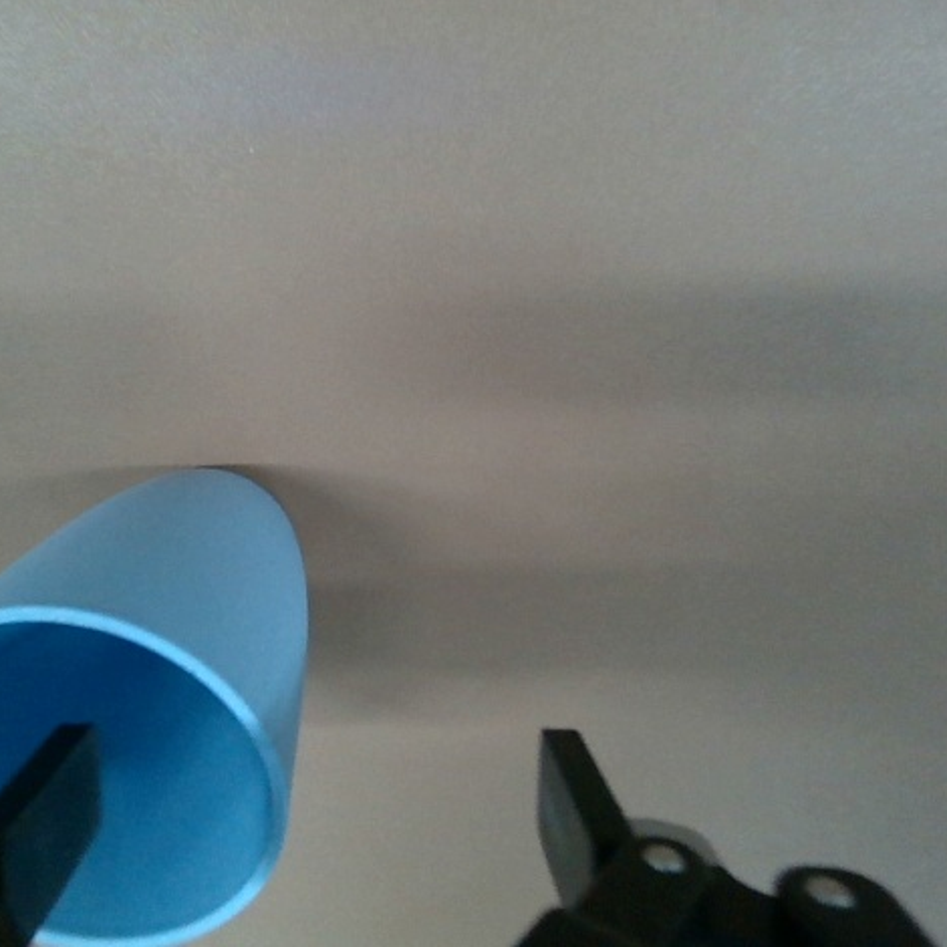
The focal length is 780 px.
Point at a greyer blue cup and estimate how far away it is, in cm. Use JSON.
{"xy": [152, 623], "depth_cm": 13.1}
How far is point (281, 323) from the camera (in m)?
0.213
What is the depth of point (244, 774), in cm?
18.2
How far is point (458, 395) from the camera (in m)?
0.219
